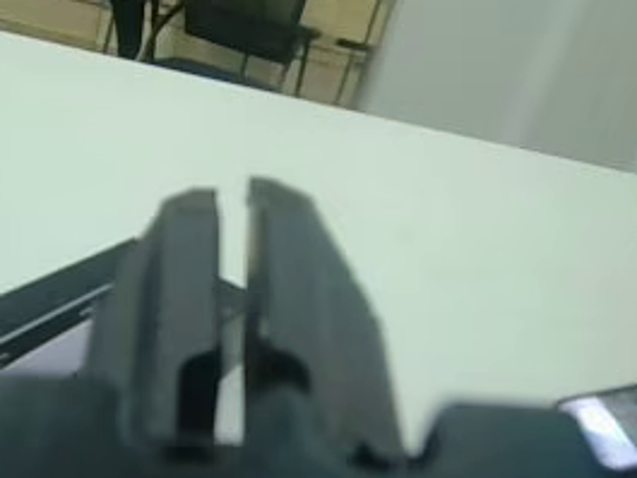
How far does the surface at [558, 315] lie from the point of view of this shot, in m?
roughly 0.376 meters
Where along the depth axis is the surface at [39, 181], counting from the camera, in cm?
roughly 33.6 centimeters
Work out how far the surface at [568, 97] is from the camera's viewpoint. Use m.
roughly 3.167 meters
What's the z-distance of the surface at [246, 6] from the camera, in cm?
roughly 264.4 centimeters
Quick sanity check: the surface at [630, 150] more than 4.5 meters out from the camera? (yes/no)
no
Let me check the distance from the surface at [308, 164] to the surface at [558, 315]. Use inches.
roughly 8.2 inches
